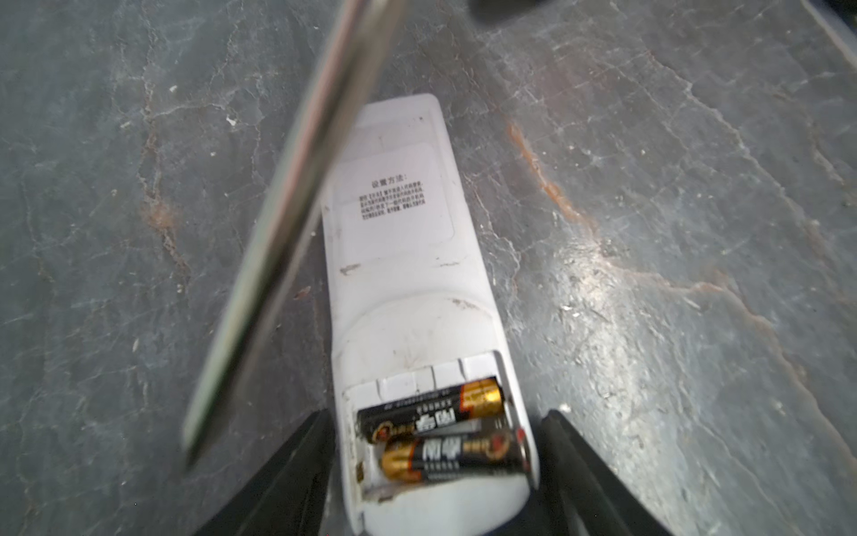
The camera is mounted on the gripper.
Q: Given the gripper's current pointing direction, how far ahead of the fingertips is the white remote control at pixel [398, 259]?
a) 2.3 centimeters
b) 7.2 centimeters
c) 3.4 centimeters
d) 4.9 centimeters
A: c
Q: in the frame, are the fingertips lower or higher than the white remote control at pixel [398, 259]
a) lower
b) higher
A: a
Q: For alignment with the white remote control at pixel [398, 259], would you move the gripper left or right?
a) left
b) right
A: a
